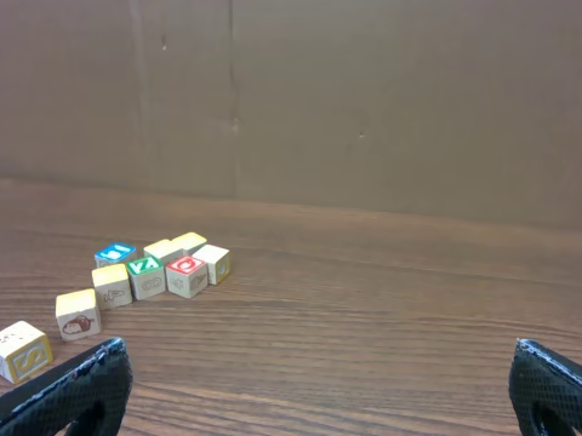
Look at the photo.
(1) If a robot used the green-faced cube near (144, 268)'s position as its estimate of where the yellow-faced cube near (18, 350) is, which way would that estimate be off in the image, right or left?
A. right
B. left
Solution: A.
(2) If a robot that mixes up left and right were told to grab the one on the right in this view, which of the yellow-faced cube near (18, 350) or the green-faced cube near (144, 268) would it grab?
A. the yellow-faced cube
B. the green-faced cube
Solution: A.
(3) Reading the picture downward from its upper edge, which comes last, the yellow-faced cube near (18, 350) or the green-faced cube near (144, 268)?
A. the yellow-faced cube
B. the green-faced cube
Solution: A.
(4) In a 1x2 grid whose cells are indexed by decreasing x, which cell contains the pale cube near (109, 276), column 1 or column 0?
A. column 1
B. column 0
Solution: A.
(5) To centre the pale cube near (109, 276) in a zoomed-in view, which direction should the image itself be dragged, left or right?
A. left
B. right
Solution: B.
